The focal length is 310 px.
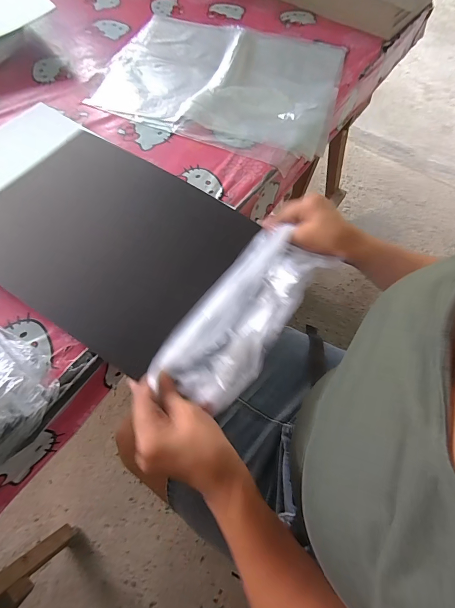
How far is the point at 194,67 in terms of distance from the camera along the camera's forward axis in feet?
2.035

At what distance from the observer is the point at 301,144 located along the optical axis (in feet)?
1.714

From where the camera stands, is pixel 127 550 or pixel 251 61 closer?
pixel 251 61

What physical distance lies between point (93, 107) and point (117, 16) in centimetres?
32.9

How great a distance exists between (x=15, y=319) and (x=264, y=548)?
351mm

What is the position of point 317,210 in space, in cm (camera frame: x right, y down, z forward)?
(10.5, -10.7, 36.5)

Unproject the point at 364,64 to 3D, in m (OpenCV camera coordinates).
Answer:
(0.275, -0.475, 0.632)

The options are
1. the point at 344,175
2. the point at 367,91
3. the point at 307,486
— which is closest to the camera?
the point at 307,486

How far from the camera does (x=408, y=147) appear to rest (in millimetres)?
1865

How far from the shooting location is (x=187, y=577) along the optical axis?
92.2 cm

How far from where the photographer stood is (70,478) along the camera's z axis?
3.420 feet

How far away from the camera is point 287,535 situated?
25.5 centimetres

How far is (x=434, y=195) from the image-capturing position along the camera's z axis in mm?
1679

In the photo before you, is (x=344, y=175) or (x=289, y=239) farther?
(x=344, y=175)

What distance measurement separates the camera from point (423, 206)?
5.358 feet

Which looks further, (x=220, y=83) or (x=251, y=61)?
(x=251, y=61)

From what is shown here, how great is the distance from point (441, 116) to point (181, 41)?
6.982 feet

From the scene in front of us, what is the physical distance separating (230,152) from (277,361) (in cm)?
34.5

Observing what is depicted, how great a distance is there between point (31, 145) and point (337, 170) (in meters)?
1.133

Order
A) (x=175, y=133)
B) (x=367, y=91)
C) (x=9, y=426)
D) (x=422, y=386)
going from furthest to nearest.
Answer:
1. (x=367, y=91)
2. (x=175, y=133)
3. (x=9, y=426)
4. (x=422, y=386)

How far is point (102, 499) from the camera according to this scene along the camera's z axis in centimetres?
101.6

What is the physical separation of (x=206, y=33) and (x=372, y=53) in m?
0.344

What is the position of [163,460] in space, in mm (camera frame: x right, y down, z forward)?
(-52, 128, 250)
